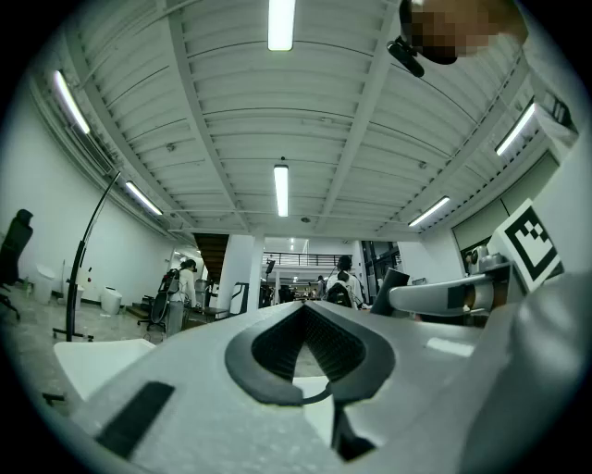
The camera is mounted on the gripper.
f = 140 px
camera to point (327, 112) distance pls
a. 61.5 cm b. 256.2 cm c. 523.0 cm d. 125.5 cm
d
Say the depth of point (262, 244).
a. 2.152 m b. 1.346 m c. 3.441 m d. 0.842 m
c
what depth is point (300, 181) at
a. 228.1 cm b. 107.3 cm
a
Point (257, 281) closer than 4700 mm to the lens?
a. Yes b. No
a
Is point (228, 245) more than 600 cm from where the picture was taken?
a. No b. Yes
a
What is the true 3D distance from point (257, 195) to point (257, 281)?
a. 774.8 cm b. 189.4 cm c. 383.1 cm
b
